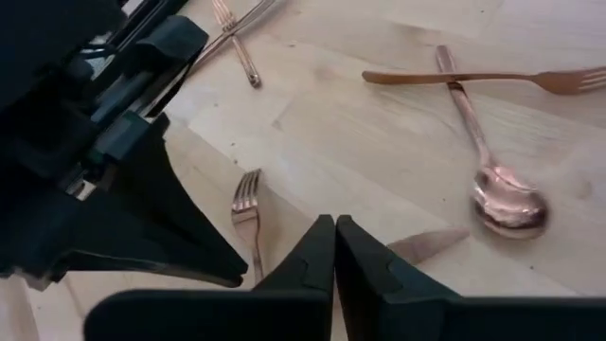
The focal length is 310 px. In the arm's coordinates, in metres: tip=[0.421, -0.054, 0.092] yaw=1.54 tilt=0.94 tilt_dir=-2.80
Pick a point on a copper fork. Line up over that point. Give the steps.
Copper fork: pixel (581, 80)
Going straight down, the gripper lands at: (393, 272)
Offset right in the image: about 0.131 m
Offset up in the image: about 0.108 m
Image right, in the arm's axes = (cos(yaw), sin(yaw)) = (cos(1.54), sin(1.54)) = (0.031, 1.000)
Image up, in the arm's axes = (-sin(yaw), cos(yaw)) = (-1.000, 0.031)
Move = offset right * image right + offset up * image up = 0.131 * (0.031, 1.000) + 0.108 * (-1.000, 0.031) = (-0.104, 0.134) m
New position = tip + move = (0.421, -0.054) + (-0.104, 0.134) = (0.317, 0.080) m
Length of the move = sqrt((-0.104)^2 + 0.134^2) = 0.170 m
Lined up already (within 0.02 m)? 0.170 >= 0.02, so no
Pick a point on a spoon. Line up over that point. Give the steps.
Spoon: pixel (509, 204)
Going straight down, the gripper lands at: (393, 272)
Offset right in the image: about 0.071 m
Offset up in the image: about 0.033 m
Image right, in the arm's axes = (cos(yaw), sin(yaw)) = (cos(1.54), sin(1.54)) = (0.031, 1.000)
Image up, in the arm's axes = (-sin(yaw), cos(yaw)) = (-1.000, 0.031)
Move = offset right * image right + offset up * image up = 0.071 * (0.031, 1.000) + 0.033 * (-1.000, 0.031) = (-0.031, 0.072) m
New position = tip + move = (0.421, -0.054) + (-0.031, 0.072) = (0.390, 0.018) m
Length of the move = sqrt((-0.031)^2 + 0.072^2) = 0.078 m
Lined up already (within 0.02 m)? 0.078 >= 0.02, so no
